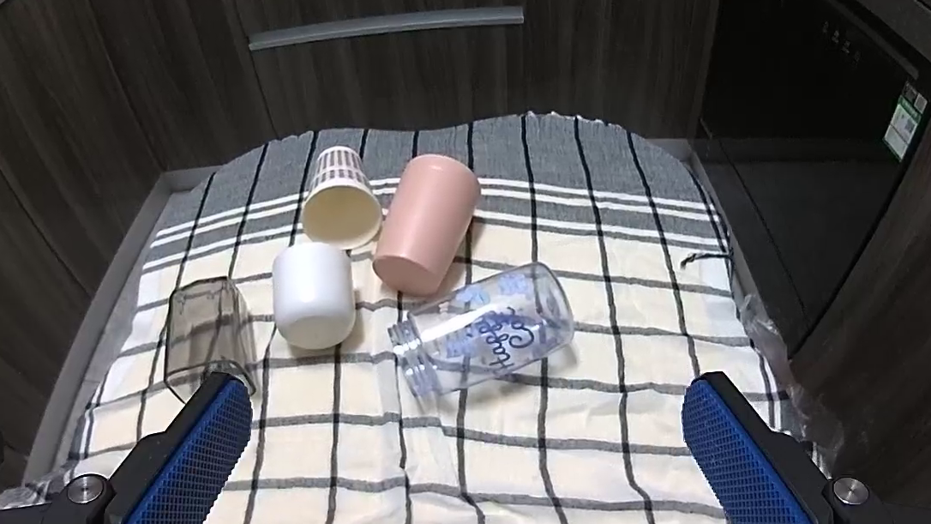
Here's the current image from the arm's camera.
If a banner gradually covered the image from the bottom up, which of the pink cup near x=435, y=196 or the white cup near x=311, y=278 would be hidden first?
the white cup
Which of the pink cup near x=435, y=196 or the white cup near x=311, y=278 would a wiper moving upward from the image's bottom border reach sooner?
the white cup
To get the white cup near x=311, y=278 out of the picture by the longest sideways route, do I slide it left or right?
right
